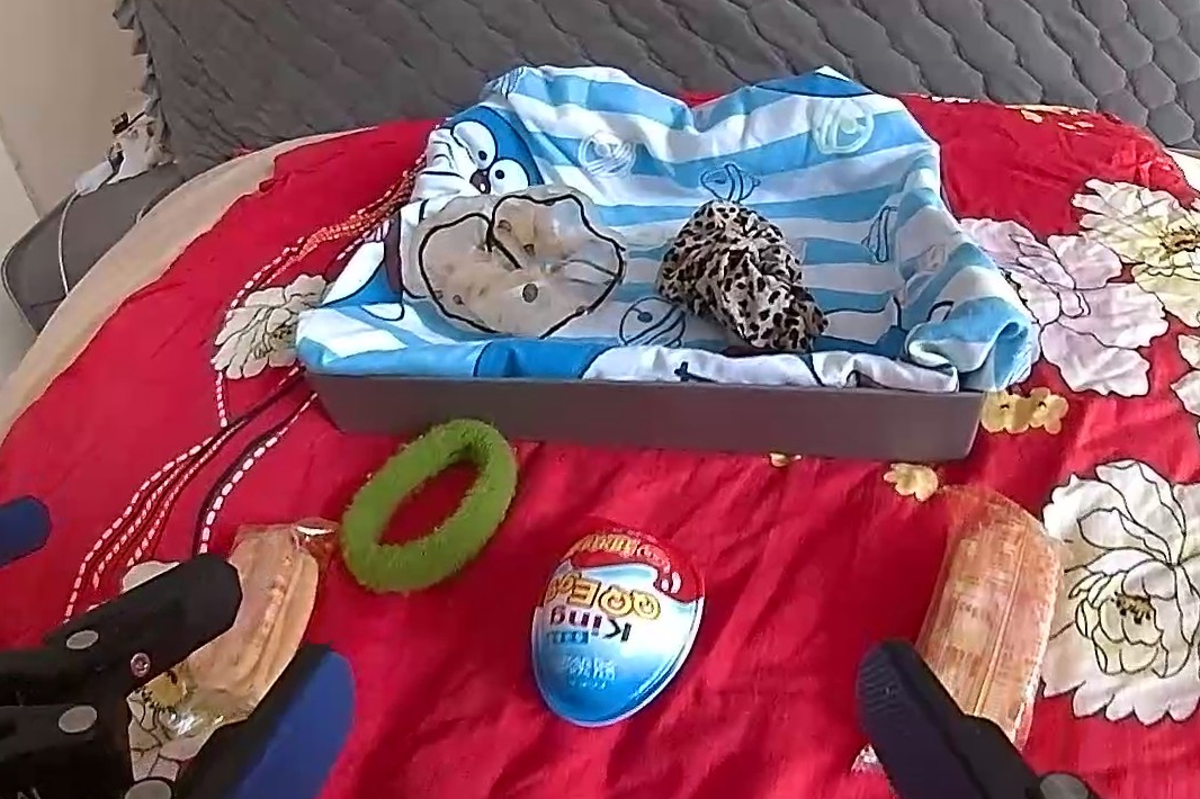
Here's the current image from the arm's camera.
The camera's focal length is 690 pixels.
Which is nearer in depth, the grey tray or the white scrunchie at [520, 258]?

grey tray

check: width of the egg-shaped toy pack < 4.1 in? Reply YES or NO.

YES

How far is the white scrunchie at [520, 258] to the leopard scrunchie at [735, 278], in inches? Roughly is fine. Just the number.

5

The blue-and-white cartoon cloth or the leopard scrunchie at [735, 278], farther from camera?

blue-and-white cartoon cloth

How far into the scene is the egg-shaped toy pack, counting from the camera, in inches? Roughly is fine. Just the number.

8

